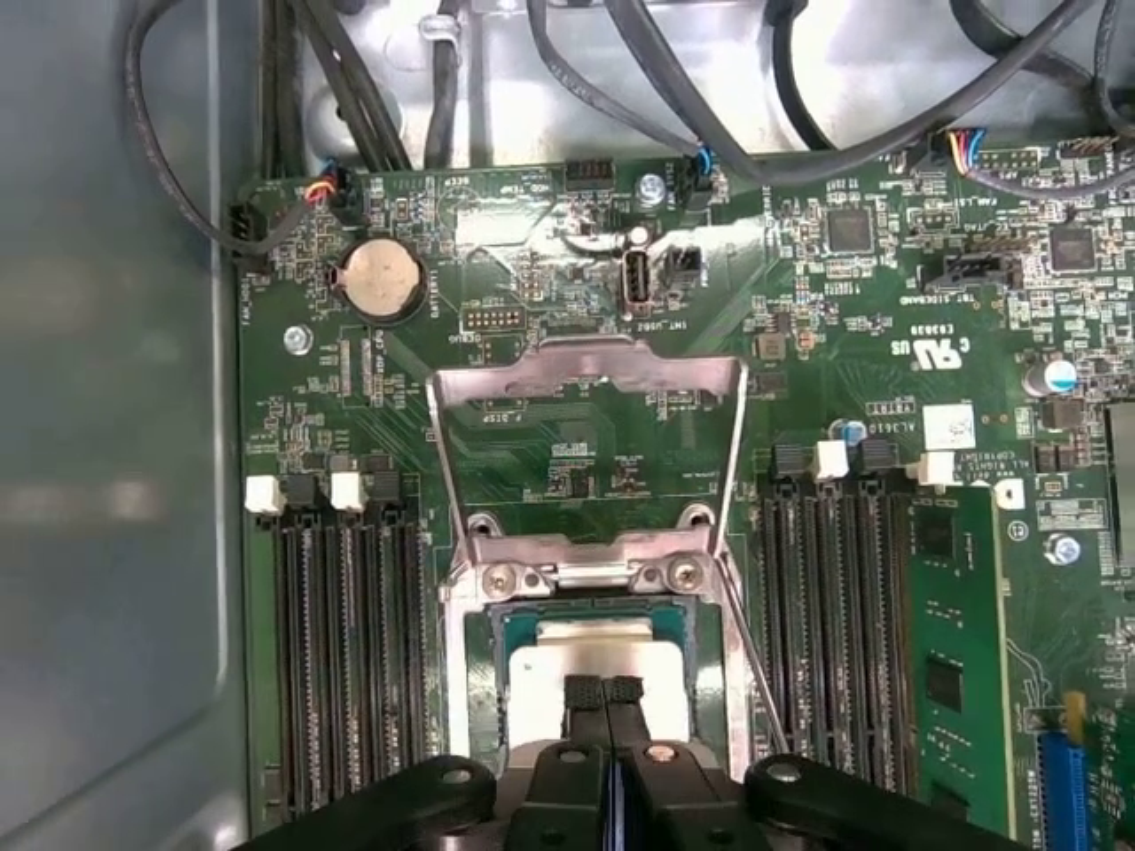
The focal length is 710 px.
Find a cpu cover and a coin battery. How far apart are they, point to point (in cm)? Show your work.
Cpu cover: pixel (587, 373), depth ~ 18.0 cm
Coin battery: pixel (375, 279), depth ~ 18.0 cm
Offset in the image plane ~ 5.9 cm
Depth offset = 18.0 - 18.0 = 0.0 cm
Straight-line distance = sqrt(offset in the image plane**2 + depth offset**2) = sqrt(5.9**2 + 0.0**2) = 5.9 cm
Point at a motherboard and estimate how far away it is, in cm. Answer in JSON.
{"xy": [852, 355], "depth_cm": 18.2}
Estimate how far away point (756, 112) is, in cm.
20.0
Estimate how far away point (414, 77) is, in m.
0.21
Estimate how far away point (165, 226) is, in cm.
15.9
